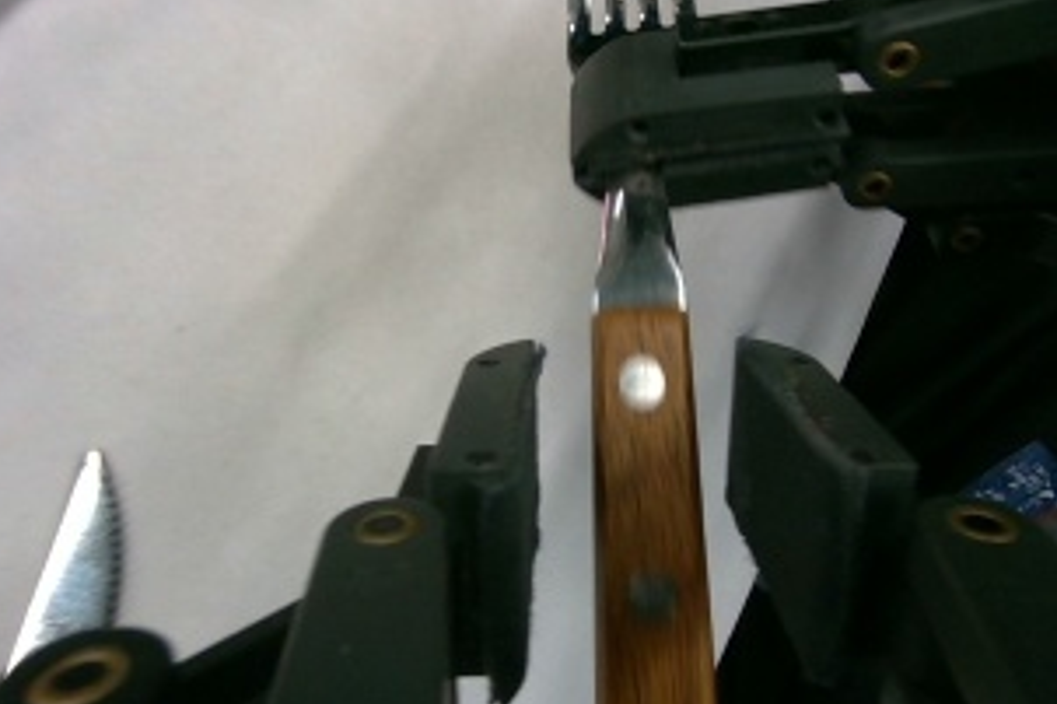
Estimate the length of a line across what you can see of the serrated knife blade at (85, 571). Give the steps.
Physical span ~ 1.5 cm
Opposite edges: (48, 558), (120, 585)
Span in the image = sqrt((120 - 48)**2 + (585 - 558)**2) = 77 px
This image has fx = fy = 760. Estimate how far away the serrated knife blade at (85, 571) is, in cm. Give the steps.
Distance = focal length * physical span / span in the image = 760 * 1.5 / 77 = 14.8 cm
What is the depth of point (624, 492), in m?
0.098
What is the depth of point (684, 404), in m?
0.101
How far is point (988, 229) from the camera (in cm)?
12.8
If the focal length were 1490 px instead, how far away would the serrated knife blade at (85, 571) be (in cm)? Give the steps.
Distance = focal length * physical span / span in the image = 1490 * 1.5 / 77 = 29.0 cm
